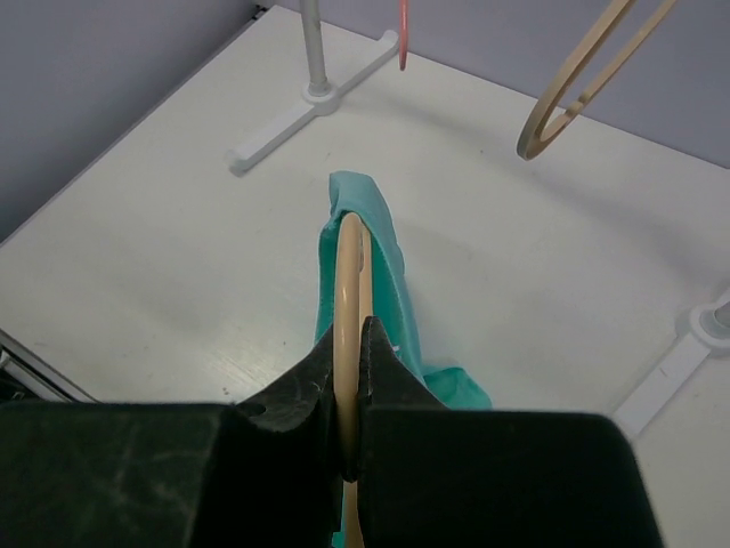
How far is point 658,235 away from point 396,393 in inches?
24.82

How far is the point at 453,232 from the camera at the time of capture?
0.597 metres

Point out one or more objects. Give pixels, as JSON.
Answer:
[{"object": "hanger", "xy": [346, 297]}]

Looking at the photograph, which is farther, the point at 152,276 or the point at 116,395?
the point at 152,276

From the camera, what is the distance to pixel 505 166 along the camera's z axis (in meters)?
0.649

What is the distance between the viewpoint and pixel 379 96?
2.370 ft

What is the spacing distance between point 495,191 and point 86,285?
0.560m

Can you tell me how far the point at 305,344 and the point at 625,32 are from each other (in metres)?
0.570

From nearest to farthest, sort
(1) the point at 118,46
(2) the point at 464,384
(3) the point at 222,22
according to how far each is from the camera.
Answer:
(2) the point at 464,384 < (1) the point at 118,46 < (3) the point at 222,22

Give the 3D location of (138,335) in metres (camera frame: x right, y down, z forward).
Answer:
(-0.286, 0.078, 0.538)

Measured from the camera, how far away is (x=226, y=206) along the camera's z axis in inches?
24.62

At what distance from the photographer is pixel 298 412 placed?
0.239 feet

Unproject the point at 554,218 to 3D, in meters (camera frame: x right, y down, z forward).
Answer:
(0.243, -0.070, 0.604)

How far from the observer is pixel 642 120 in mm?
652

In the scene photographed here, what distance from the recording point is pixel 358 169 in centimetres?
65.2

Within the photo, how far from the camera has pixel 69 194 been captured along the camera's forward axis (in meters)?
0.643

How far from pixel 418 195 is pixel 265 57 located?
39.6 cm

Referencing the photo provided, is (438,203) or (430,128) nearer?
(438,203)
